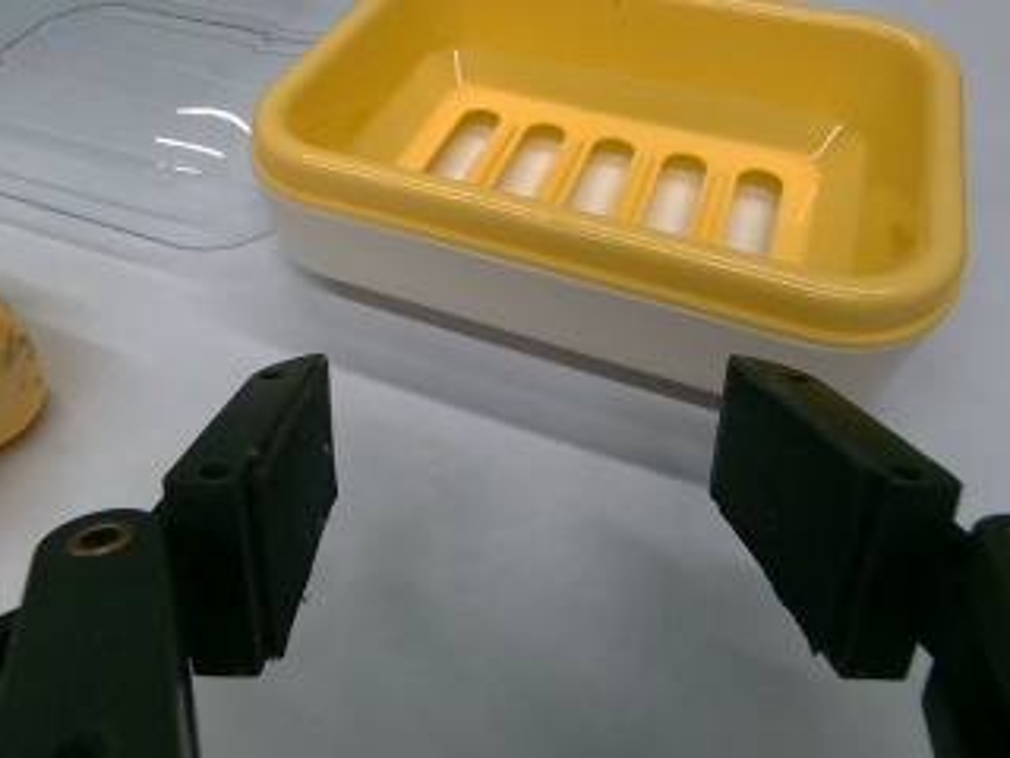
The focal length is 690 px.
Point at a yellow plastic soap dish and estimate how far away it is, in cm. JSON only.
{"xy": [645, 181], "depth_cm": 16.2}
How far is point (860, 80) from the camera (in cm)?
15.2
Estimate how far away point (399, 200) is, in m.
0.120
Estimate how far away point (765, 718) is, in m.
0.101
